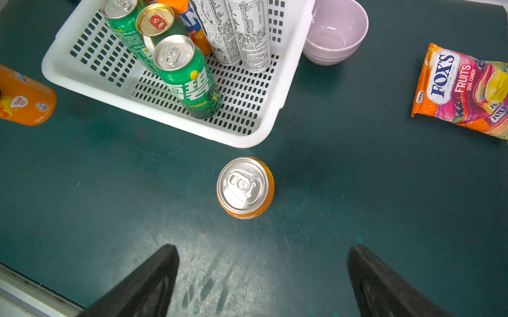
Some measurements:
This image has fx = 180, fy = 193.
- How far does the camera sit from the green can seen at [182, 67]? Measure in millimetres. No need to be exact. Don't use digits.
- Two hundred twenty-four millimetres.
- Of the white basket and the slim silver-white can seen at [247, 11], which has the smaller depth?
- The slim silver-white can.
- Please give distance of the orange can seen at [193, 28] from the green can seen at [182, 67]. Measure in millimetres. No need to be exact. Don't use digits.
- One hundred thirty millimetres.
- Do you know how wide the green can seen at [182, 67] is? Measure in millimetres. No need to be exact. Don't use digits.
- Sixty-one millimetres.
